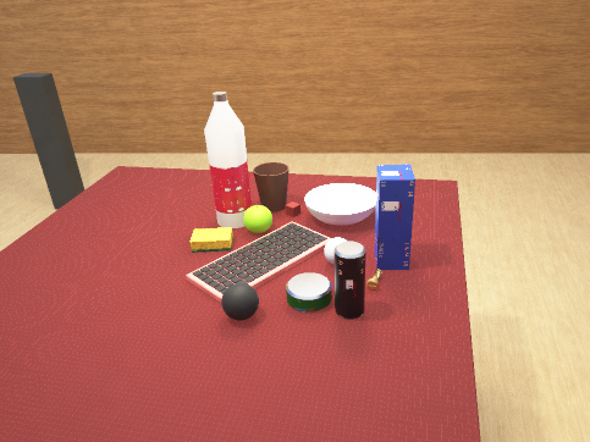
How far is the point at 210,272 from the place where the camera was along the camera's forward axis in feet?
3.36

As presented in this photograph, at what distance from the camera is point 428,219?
1.21 meters

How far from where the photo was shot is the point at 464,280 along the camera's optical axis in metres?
0.99

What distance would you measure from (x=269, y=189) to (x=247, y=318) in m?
0.43

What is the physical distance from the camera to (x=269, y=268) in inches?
40.49

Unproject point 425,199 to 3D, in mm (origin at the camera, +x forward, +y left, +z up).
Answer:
(1303, -332, 54)

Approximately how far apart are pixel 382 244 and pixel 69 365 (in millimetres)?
602

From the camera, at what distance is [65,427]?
718mm

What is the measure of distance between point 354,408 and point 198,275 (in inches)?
17.18

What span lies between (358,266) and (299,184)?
612 millimetres

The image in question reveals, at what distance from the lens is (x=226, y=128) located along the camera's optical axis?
1.11 metres

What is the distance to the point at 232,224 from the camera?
1.21 m

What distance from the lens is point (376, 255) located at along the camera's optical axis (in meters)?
1.02

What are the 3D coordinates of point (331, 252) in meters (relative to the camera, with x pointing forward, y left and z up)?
(1.025, -0.074, -0.063)

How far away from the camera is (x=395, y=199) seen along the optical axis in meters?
0.95

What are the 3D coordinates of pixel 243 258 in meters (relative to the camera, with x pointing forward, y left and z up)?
(1.067, 0.107, -0.078)
